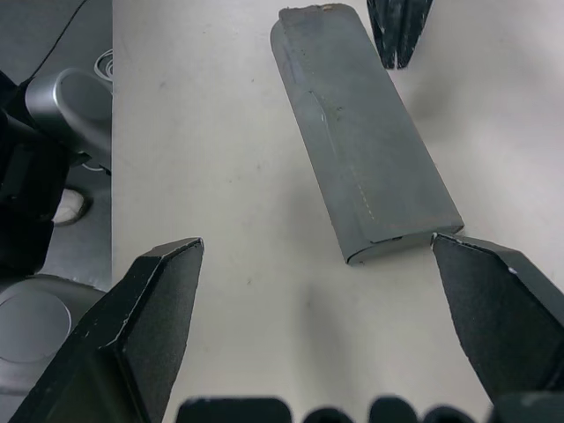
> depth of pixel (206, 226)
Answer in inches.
Pixel (206, 226) sits about 7 inches away.
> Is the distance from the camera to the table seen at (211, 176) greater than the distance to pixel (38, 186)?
nope
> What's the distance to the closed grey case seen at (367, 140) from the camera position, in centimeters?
The camera is 17 centimeters from the closed grey case seen at (367, 140).
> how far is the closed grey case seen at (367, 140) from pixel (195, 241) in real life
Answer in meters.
Close to 0.11 meters.
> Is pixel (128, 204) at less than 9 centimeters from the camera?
nope
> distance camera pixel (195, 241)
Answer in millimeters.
I'd estimate 99 millimeters.
